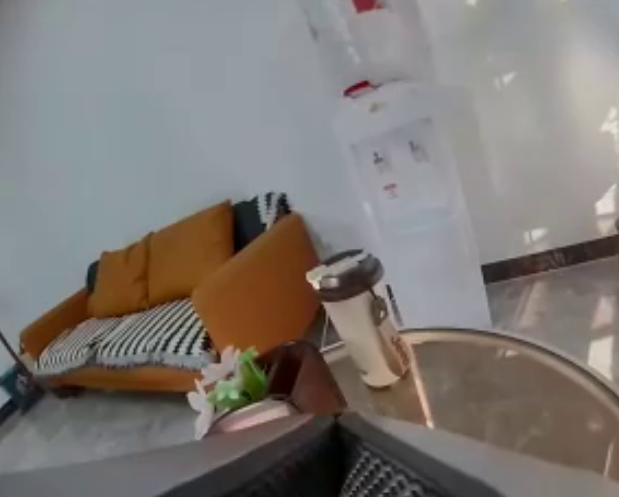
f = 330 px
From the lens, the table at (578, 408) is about 27 cm away.
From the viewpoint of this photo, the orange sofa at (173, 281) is 142 cm away.
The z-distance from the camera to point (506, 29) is 88 cm.
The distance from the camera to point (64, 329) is 176 cm.
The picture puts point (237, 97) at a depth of 128 cm.
